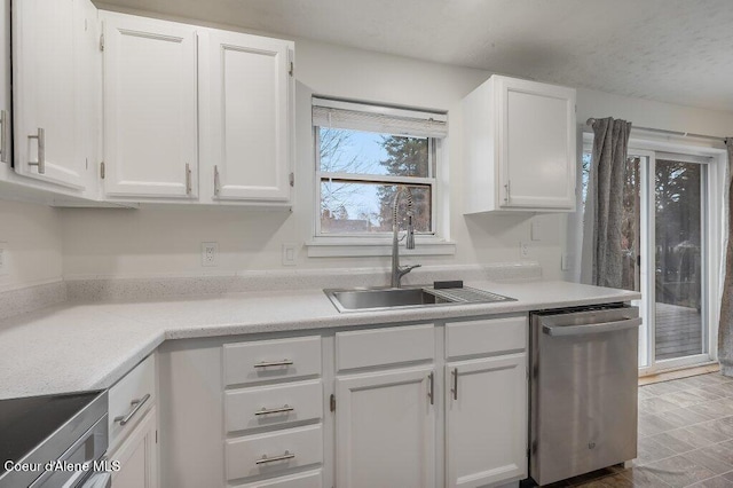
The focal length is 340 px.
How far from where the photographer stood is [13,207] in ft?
4.33

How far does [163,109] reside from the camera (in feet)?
4.74

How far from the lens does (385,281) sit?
6.71 ft

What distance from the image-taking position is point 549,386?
61.8 inches

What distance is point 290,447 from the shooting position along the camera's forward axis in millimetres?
1266

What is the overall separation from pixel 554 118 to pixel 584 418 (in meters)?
1.65

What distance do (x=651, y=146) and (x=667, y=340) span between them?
5.79ft

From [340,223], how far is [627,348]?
169 centimetres

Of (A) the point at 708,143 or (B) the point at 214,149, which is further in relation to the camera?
(A) the point at 708,143

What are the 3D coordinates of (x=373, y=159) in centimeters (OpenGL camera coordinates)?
(5, 55, -219)

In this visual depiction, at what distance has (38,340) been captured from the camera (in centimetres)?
102

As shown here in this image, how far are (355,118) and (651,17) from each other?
1.65 meters

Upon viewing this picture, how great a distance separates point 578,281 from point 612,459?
121cm

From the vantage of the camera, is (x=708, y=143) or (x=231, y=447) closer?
(x=231, y=447)

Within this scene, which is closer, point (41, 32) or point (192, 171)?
point (41, 32)

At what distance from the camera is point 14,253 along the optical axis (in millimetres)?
1320

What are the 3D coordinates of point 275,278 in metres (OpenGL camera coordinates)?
(-0.51, -0.19, -1.86)

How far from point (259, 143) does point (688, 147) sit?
3644mm

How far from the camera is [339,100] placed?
203 cm

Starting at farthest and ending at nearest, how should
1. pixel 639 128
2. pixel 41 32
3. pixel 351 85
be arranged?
pixel 639 128
pixel 351 85
pixel 41 32

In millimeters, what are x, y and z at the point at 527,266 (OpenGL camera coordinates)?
(1134, -157, -2365)

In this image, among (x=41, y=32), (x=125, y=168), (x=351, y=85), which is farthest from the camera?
(x=351, y=85)

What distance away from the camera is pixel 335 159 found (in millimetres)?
2107
